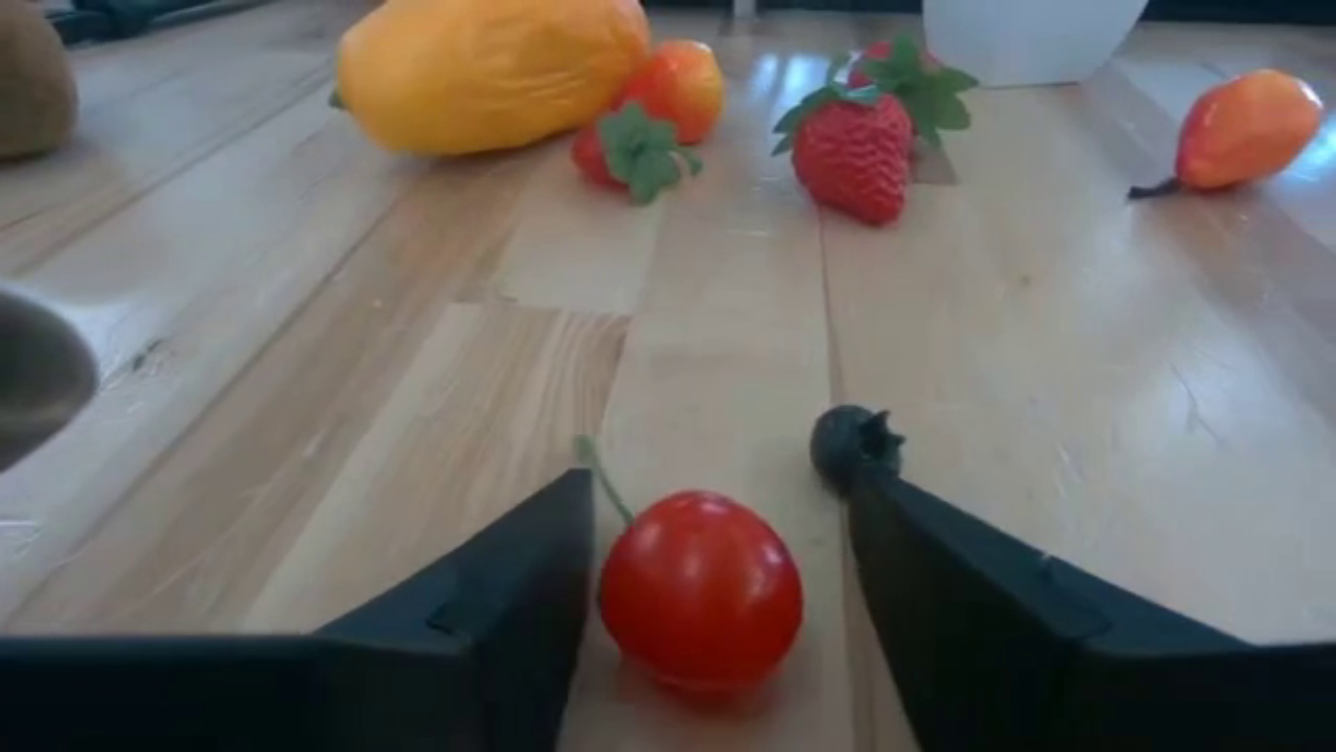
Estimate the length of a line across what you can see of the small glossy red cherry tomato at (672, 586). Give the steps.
Physical size: about 2.6 cm
Opposite edges: (641, 670), (708, 492)
Size in the image = sqrt((708 - 641)^2 + (670 - 492)^2) = 190 px
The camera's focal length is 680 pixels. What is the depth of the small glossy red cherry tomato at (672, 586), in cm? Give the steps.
Depth = focal length * physical size / size in the image = 680 * 2.6 / 190 = 9.3 cm
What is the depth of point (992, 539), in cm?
8.0
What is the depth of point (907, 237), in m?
0.182
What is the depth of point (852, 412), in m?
0.120
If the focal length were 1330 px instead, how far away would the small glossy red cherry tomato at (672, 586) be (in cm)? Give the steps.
Depth = focal length * physical size / size in the image = 1330 * 2.6 / 190 = 18.2 cm
